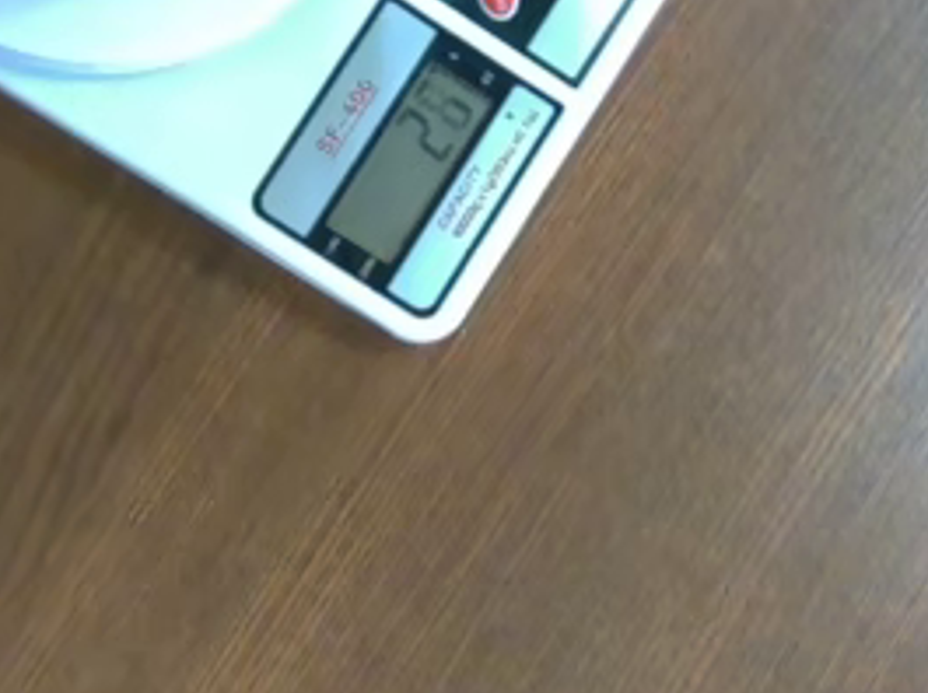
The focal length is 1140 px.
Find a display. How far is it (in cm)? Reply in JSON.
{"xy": [442, 113], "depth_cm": 29.5}
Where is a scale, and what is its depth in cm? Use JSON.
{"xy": [341, 78], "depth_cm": 29.3}
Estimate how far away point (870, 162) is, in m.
0.31
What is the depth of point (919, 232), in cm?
30.8
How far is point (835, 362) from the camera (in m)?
0.31
